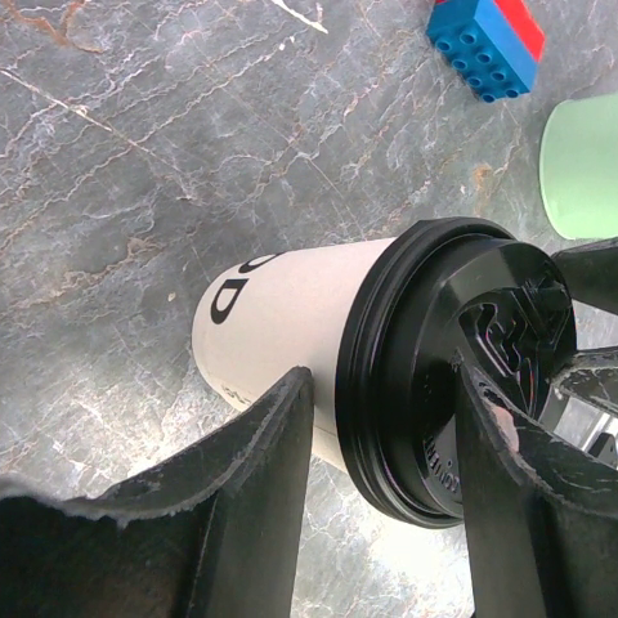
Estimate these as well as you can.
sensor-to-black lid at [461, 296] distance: 5.6 inches
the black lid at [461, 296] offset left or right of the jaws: Right: 0.8 inches
